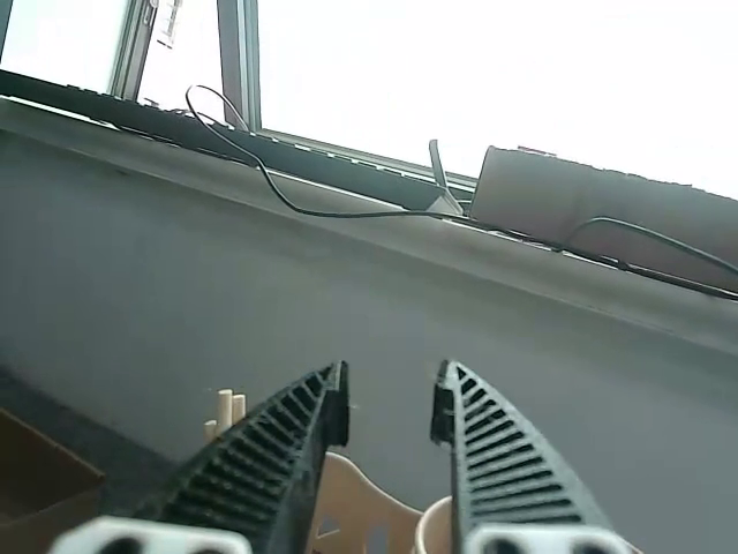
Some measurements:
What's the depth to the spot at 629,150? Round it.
67 cm
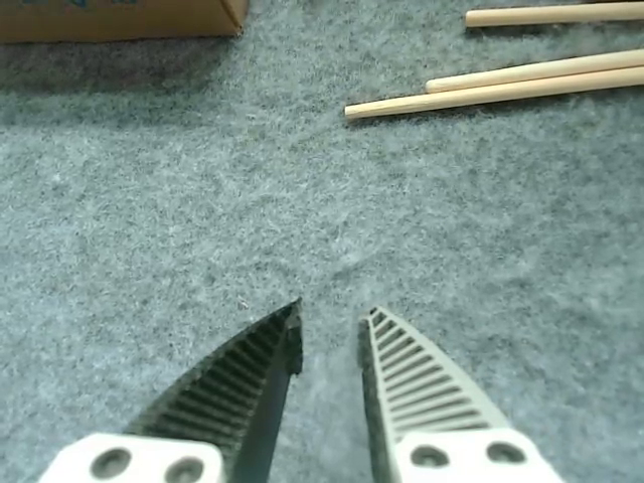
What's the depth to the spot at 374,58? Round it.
18 cm
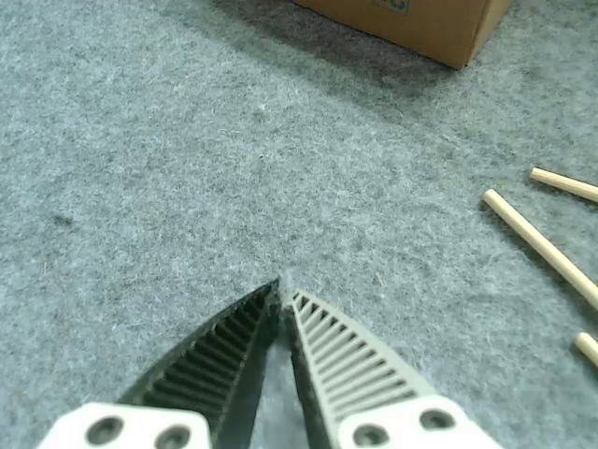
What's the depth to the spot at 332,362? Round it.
10 cm
